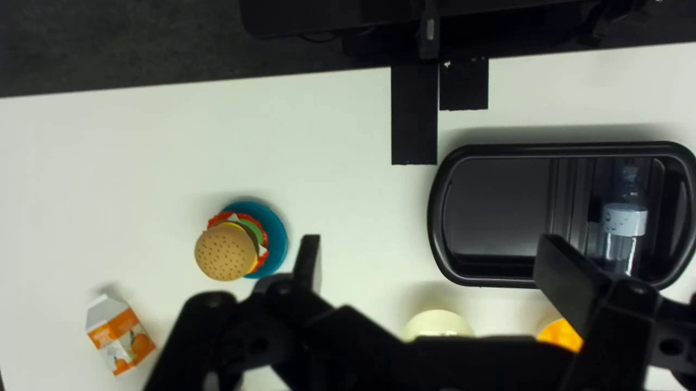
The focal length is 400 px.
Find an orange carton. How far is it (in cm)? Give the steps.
Pixel: (121, 337)
Endpoints: (94, 299), (138, 364)
Size in pixels = sqrt((138 - 94)**2 + (364 - 299)**2) = 78 px
Real size ~ 11.1 cm
Depth = focal length * real size / size in pixels = 400 * 11.1 / 78 = 56.9 cm
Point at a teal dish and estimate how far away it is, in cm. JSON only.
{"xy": [279, 239], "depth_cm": 48.3}
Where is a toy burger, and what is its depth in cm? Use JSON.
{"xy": [227, 252], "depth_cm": 43.7}
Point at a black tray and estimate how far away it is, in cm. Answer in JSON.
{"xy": [500, 207], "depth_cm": 43.7}
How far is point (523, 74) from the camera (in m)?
0.413
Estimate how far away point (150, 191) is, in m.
0.513
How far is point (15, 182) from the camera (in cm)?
55.0
